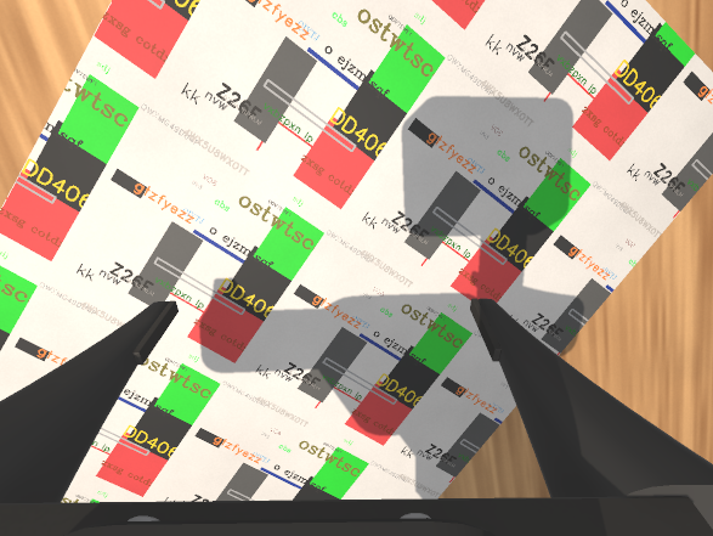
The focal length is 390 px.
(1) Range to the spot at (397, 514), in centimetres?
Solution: approximately 5.2 cm
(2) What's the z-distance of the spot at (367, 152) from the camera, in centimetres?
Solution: approximately 14.1 cm
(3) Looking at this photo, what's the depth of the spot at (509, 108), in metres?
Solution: approximately 0.141 m
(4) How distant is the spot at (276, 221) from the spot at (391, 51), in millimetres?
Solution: approximately 71 mm
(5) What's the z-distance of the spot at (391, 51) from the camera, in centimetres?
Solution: approximately 13.3 cm
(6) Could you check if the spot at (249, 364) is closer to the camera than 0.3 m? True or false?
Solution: true
